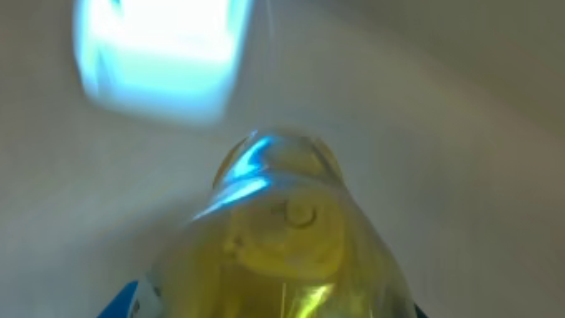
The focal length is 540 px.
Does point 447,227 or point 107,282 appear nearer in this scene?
point 107,282

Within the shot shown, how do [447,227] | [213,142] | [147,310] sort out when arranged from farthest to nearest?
[447,227]
[213,142]
[147,310]

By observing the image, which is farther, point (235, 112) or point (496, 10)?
point (496, 10)

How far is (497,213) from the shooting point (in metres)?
0.407

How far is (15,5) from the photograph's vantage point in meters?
0.355

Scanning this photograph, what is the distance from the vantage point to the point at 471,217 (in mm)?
401

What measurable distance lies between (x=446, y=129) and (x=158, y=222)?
227 mm

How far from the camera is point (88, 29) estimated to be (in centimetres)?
36.4

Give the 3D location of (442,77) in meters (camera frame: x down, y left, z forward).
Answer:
(-0.066, -0.129, 0.429)

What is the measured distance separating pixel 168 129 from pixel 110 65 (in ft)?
0.195

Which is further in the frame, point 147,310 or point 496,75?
point 496,75

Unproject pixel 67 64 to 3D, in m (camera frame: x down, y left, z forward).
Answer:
(-0.063, 0.143, 0.353)

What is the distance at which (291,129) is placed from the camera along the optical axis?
1.255 feet

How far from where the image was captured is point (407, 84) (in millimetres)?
419

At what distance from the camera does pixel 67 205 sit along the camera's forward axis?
32.9 centimetres

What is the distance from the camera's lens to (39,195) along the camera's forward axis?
326 millimetres

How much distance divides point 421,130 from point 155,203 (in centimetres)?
20.4

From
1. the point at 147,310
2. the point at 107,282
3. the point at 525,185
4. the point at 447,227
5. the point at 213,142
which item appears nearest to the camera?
the point at 147,310

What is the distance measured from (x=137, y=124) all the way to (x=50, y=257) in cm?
9.6

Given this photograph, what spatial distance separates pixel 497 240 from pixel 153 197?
0.249m

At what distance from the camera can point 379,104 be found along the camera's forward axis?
1.338 ft

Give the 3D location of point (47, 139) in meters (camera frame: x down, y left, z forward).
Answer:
(-0.013, 0.148, 0.337)

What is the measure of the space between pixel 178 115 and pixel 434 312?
0.714ft
